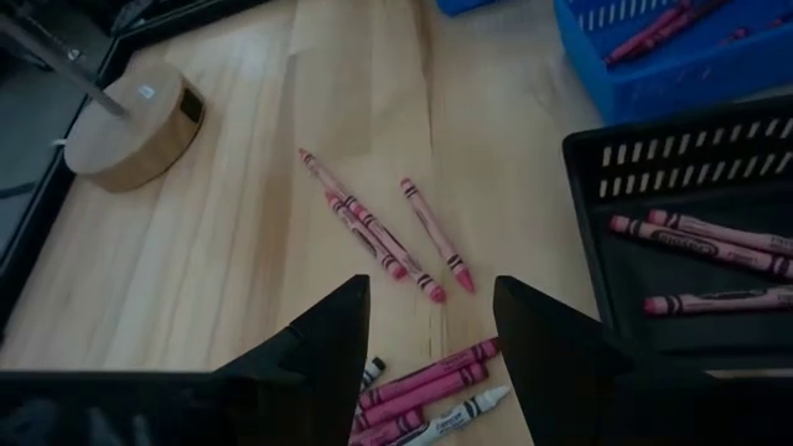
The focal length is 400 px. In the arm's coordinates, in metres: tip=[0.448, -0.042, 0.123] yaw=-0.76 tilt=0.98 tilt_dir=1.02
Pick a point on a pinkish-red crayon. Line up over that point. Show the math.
Pinkish-red crayon: at (472, 373)
Spot straight below the gripper: (490, 388)
Offset right in the image ≈ -0.008 m
Offset up in the image ≈ 0.008 m
Image right, in the arm's axes = (cos(yaw), sin(yaw)) = (cos(-0.76), sin(-0.76)) = (0.725, -0.689)
Image up, in the arm's axes = (-sin(yaw), cos(yaw)) = (0.689, 0.725)
Move = offset right × image right + offset up × image up = -0.008 × (0.725, -0.689) + 0.008 × (0.689, 0.725) = (0.000, 0.011) m
Goal = tip + move = (0.448, -0.042) + (0.000, 0.011) = (0.448, -0.031) m
Distance to move = √(0.000² + 0.011²) = 0.011 m
Already lined up (within 0.02 m)? 0.011 < 0.02, so yes
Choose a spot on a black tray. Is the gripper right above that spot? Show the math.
Black tray: at (734, 136)
Spot straight below the gripper: (490, 388)
Offset right in the image ≈ 0.133 m
Offset up in the image ≈ 0.094 m
Image right, in the arm's axes = (cos(yaw), sin(yaw)) = (cos(-0.76), sin(-0.76)) = (0.725, -0.689)
Image up, in the arm's axes = (-sin(yaw), cos(yaw)) = (0.689, 0.725)
Move = offset right × image right + offset up × image up = 0.133 × (0.725, -0.689) + 0.094 × (0.689, 0.725) = (0.161, -0.023) m
Goal = tip + move = (0.448, -0.042) + (0.161, -0.023) = (0.609, -0.065) m
Distance to move = √(0.161² + (-0.023)²) = 0.163 m
Lined up (within 0.02 m)? 0.163 ≥ 0.02, so no
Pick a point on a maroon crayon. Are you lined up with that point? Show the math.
Maroon crayon: at (775, 297)
Spot straight below the gripper: (490, 388)
Offset right in the image ≈ 0.132 m
Offset up in the image ≈ 0.028 m
Image right, in the arm's axes = (cos(yaw), sin(yaw)) = (cos(-0.76), sin(-0.76)) = (0.725, -0.689)
Image up, in the arm's axes = (-sin(yaw), cos(yaw)) = (0.689, 0.725)
Move = offset right × image right + offset up × image up = 0.132 × (0.725, -0.689) + 0.028 × (0.689, 0.725) = (0.115, -0.071) m
Goal = tip + move = (0.448, -0.042) + (0.115, -0.071) = (0.563, -0.113) m
Distance to move = √(0.115² + (-0.071)²) = 0.135 m
Lined up (within 0.02 m)? 0.135 ≥ 0.02, so no
